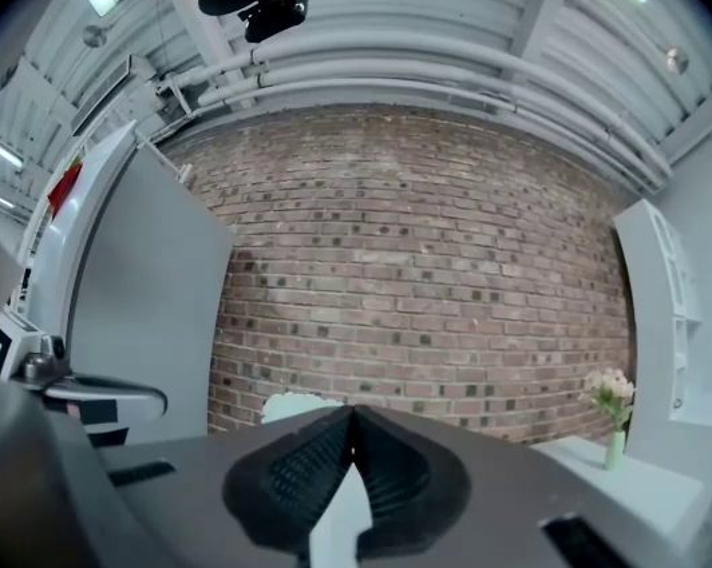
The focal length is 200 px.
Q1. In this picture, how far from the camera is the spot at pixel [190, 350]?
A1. Close to 52.3 centimeters.

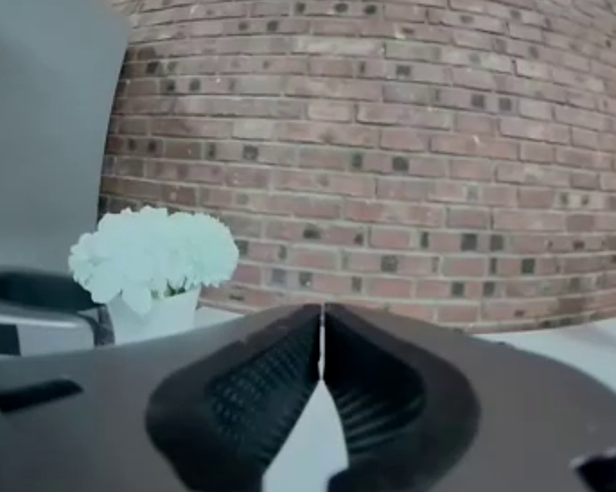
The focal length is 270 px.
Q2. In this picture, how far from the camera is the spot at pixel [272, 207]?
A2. Close to 64.4 centimeters.

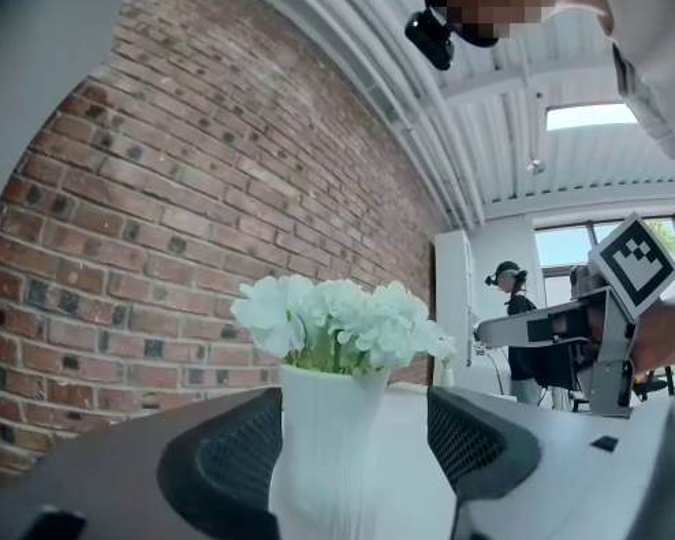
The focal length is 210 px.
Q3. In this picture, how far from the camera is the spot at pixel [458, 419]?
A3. Close to 5.4 centimeters.

